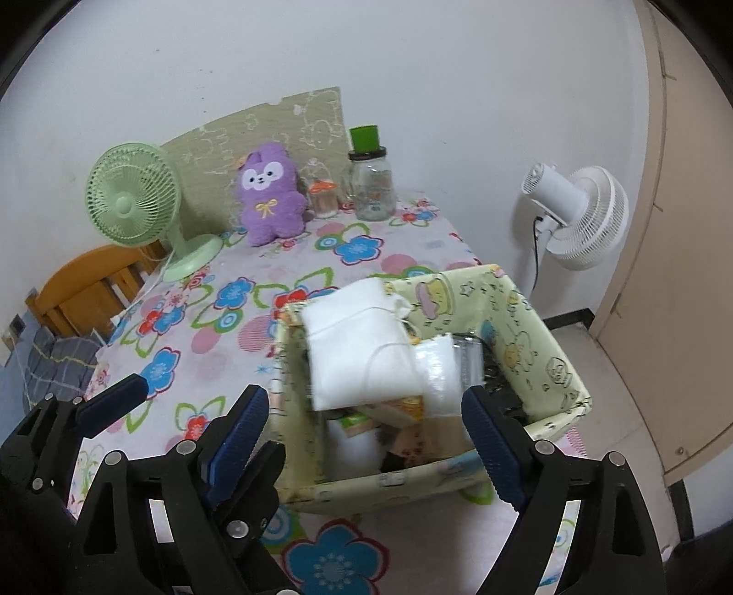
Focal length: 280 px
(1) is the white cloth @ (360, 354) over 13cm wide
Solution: no
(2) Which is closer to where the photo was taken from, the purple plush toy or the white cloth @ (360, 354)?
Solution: the white cloth
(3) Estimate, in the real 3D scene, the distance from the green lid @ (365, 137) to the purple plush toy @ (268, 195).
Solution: approx. 21.4cm
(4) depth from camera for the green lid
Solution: approx. 42.9cm
